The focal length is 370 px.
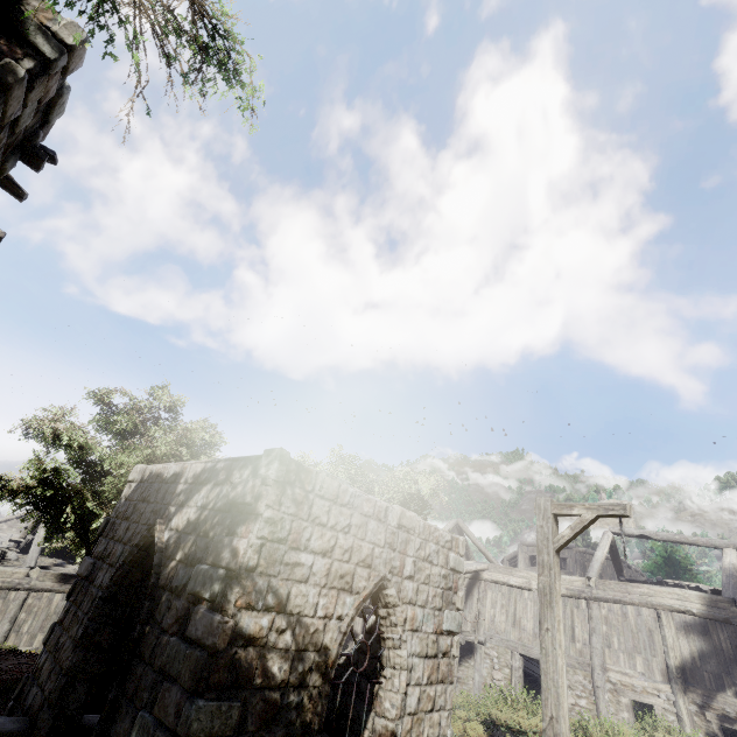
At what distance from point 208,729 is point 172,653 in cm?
107

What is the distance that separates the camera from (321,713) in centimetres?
532

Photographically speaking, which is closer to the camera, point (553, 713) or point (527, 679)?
point (553, 713)

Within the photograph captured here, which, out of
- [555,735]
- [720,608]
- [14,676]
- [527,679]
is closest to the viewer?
[555,735]

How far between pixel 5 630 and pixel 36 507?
31.9 ft

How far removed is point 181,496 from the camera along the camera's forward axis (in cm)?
704

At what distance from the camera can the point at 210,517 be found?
603 centimetres

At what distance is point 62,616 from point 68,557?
22380mm

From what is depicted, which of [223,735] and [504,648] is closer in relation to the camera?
[223,735]

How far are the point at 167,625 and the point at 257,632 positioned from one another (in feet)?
4.82

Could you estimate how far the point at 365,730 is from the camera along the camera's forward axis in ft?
26.6

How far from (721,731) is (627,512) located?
12.7m

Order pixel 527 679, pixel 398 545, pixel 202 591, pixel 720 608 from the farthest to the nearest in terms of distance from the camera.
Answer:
pixel 527 679, pixel 720 608, pixel 398 545, pixel 202 591

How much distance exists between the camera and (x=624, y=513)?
20.1ft

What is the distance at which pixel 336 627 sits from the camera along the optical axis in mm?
5879

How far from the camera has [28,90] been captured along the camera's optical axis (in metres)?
4.33

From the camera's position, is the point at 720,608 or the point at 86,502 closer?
the point at 86,502

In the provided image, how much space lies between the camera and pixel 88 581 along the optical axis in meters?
7.76

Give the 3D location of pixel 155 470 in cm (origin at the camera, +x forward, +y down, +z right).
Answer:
(846, 233, -483)

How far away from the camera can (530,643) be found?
16.0 m

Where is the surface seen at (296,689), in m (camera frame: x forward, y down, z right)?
(5.17, 4.47, -1.00)

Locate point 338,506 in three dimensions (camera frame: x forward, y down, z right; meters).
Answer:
(6.42, 2.39, -0.51)

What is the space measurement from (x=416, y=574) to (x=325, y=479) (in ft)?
10.5
